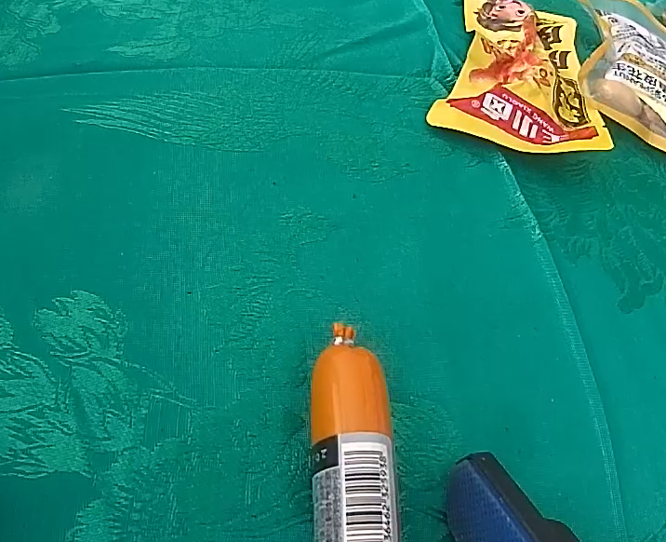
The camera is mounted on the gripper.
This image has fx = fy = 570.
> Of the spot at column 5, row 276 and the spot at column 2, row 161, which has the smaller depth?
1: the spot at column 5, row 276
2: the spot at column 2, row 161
1
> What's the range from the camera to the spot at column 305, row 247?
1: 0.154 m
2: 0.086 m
1
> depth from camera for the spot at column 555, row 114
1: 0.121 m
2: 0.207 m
2
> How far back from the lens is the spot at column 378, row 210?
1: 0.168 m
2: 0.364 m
1
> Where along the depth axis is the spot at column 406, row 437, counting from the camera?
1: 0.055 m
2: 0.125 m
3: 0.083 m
2
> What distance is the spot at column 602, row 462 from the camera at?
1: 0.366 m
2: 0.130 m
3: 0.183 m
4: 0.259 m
2
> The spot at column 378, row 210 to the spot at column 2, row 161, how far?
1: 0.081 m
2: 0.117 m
2
